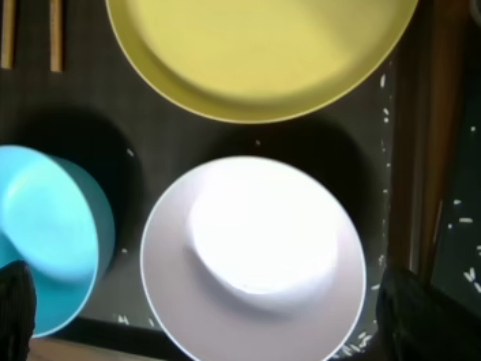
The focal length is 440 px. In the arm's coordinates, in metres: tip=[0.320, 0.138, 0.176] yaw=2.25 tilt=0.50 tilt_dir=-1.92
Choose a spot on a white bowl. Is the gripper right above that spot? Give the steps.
White bowl: at (254, 259)
Spot straight below the gripper: (282, 198)
Error right in the image ≈ -0.017 m
Error up in the image ≈ -0.039 m
Image right, in the arm's axes = (cos(yaw), sin(yaw)) = (cos(2.25), sin(2.25)) = (-0.628, 0.778)
Image up, in the arm's axes = (-sin(yaw), cos(yaw)) = (-0.778, -0.628)
Move = error right × image right + error up × image up = -0.017 × (-0.628, 0.778) + (-0.039) × (-0.778, -0.628) = (0.041, 0.011) m
Goal = tip + move = (0.320, 0.138) + (0.041, 0.011) = (0.361, 0.149) m
Length of the move = √(0.041² + 0.011²) = 0.042 m
Lined up (within 0.02 m)? 0.042 ≥ 0.02, so no
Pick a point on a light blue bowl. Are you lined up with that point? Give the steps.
Light blue bowl: at (15, 184)
Spot straight below the gripper: (282, 198)
Error right in the image ≈ -0.188 m
Error up in the image ≈ 0.001 m
Image right, in the arm's axes = (cos(yaw), sin(yaw)) = (cos(2.25), sin(2.25)) = (-0.628, 0.778)
Image up, in the arm's axes = (-sin(yaw), cos(yaw)) = (-0.778, -0.628)
Move = error right × image right + error up × image up = -0.188 × (-0.628, 0.778) + 0.001 × (-0.778, -0.628) = (0.117, -0.147) m
Goal = tip + move = (0.320, 0.138) + (0.117, -0.147) = (0.437, -0.009) m
Length of the move = √(0.117² + (-0.147)²) = 0.188 m
Lined up (within 0.02 m)? 0.188 ≥ 0.02, so no
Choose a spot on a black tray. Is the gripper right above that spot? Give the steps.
Black tray: at (85, 113)
Spot straight below the gripper: (282, 198)
Error right in the image ≈ -0.136 m
Error up in the image ≈ 0.052 m
Image right, in the arm's axes = (cos(yaw), sin(yaw)) = (cos(2.25), sin(2.25)) = (-0.628, 0.778)
Image up, in the arm's axes = (-sin(yaw), cos(yaw)) = (-0.778, -0.628)
Move = error right × image right + error up × image up = -0.136 × (-0.628, 0.778) + 0.052 × (-0.778, -0.628) = (0.045, -0.138) m
Goal = tip + move = (0.320, 0.138) + (0.045, -0.138) = (0.365, 0.000) m
Length of the move = √(0.045² + (-0.138)²) = 0.145 m
Lined up (within 0.02 m)? 0.145 ≥ 0.02, so no
